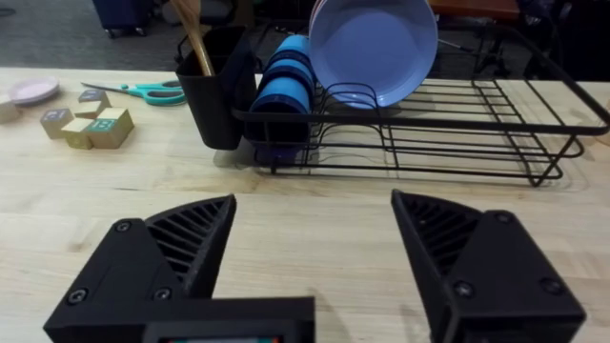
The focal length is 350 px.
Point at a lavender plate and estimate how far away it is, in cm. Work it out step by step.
Pixel: (371, 48)
Endpoints: (306, 54), (435, 54)
Apparent span = 435 - 306 = 129 px
Physical span ~ 17.8 cm
Distance = focal length * physical span / apparent span = 350 * 17.8 / 129 = 48.3 cm
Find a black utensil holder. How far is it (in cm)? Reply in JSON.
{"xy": [218, 90], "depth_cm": 35.8}
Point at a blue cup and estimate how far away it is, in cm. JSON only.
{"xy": [285, 81], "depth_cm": 43.0}
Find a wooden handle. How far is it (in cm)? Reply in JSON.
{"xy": [192, 38], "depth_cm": 40.3}
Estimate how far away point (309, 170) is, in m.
0.434
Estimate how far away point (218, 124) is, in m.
0.386
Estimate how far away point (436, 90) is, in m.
0.595
